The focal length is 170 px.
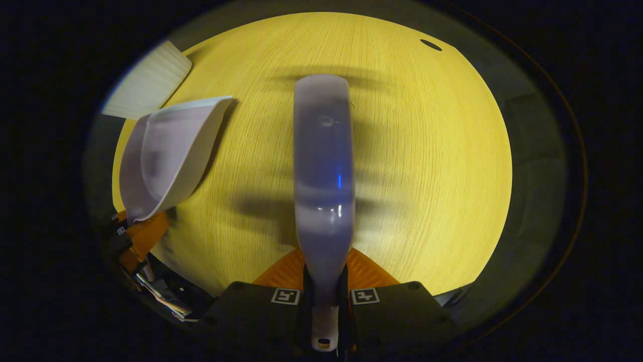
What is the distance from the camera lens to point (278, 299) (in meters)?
0.060

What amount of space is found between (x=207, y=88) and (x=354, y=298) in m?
0.308

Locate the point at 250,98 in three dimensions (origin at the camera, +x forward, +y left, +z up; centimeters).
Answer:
(14.7, 8.3, 11.4)

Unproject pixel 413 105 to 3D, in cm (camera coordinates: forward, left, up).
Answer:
(14.0, -10.2, 10.1)

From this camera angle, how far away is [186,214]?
16.0 cm

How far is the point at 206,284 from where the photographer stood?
6.59 inches

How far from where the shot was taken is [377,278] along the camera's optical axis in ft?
0.276

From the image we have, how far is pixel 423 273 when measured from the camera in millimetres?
148

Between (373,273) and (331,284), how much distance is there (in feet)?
0.099

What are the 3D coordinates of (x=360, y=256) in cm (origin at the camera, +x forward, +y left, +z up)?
(11.2, -3.0, -6.4)

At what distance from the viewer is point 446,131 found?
0.139m

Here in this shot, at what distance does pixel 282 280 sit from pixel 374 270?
2.47 inches

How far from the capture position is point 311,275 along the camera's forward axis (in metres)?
0.094

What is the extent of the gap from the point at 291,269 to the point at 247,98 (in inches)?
7.87

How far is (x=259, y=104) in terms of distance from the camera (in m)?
0.148

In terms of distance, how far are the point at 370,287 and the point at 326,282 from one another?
3.2 centimetres

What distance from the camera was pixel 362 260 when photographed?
0.107 metres

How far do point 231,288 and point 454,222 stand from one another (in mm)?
228
